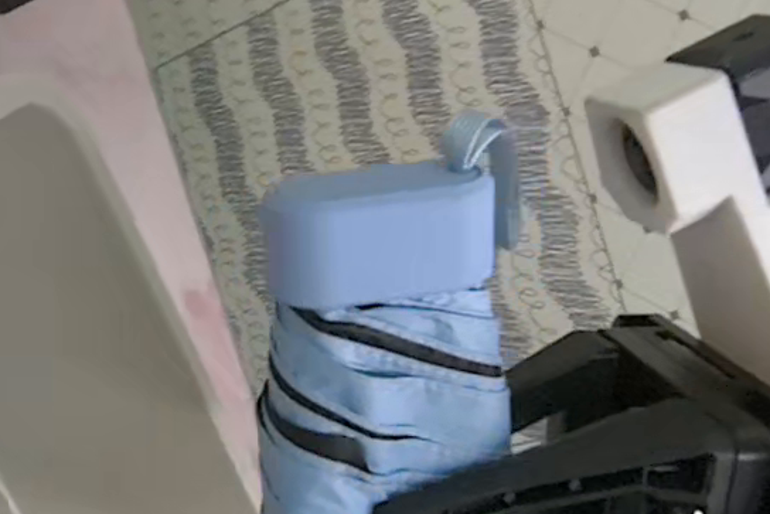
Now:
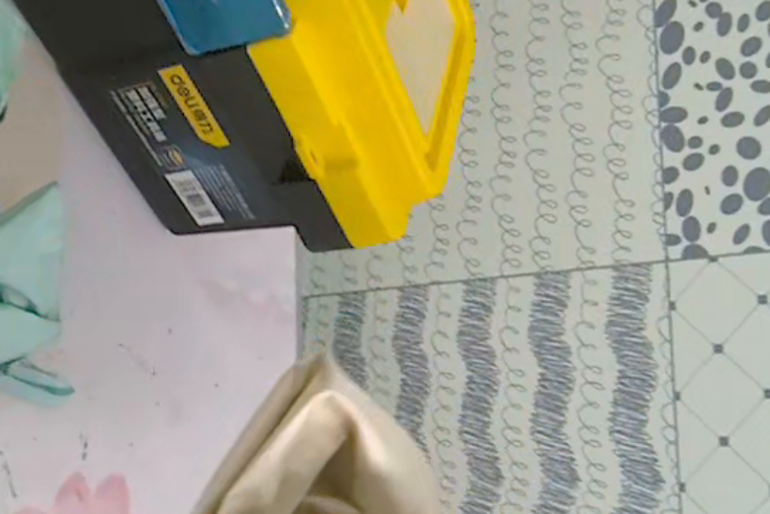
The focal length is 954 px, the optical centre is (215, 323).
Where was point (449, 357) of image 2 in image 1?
[313, 73]
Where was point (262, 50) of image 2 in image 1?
out of view
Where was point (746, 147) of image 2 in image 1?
out of view
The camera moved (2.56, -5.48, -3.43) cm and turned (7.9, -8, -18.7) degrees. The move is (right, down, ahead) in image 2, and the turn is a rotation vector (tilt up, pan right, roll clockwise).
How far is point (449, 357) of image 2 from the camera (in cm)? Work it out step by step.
Same point in image 1: (313, 73)
Lens distortion: small, but non-square pixels can throw off triangulation
Depth ≈ 76.6 cm
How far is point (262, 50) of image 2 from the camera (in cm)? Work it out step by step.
Same point in image 1: out of view, so can't triangulate
Depth ≈ 45.1 cm
